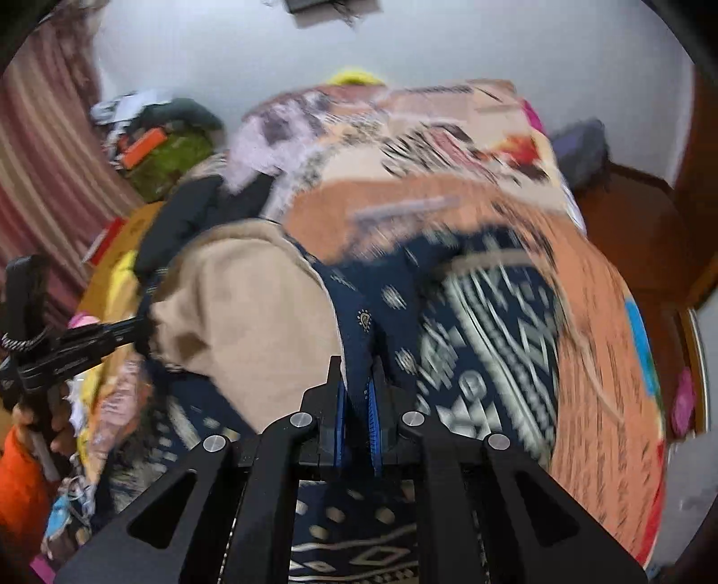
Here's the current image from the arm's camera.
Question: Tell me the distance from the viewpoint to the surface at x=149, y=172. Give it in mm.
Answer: 1187

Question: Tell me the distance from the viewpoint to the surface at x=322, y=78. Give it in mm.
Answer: 1085

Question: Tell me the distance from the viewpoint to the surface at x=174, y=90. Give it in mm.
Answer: 1110

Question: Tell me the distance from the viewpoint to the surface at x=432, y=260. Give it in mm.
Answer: 173

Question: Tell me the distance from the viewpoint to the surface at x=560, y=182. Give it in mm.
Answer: 386

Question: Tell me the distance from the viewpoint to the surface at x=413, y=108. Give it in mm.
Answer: 498

